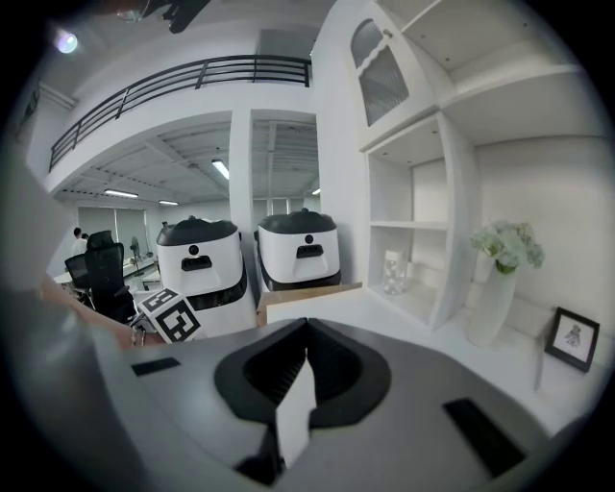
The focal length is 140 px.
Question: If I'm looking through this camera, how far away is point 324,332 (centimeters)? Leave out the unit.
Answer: 8.3

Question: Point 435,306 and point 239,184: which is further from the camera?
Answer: point 239,184

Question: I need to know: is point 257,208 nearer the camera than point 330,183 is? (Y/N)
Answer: N

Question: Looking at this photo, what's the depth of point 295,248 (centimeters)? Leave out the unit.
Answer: 81.5

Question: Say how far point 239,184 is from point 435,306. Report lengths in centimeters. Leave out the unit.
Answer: 168.1

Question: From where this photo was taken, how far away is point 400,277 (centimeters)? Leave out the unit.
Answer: 41.3

